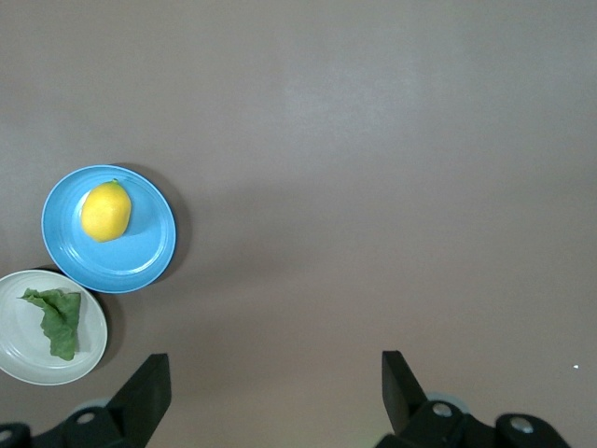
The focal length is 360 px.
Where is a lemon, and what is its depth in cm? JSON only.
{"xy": [106, 205], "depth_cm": 49.4}
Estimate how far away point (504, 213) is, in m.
0.58
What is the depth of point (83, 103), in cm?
52.6
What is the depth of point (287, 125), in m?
0.54
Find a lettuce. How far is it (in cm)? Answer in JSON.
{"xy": [61, 307], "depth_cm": 57.2}
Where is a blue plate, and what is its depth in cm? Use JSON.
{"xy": [121, 265], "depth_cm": 56.9}
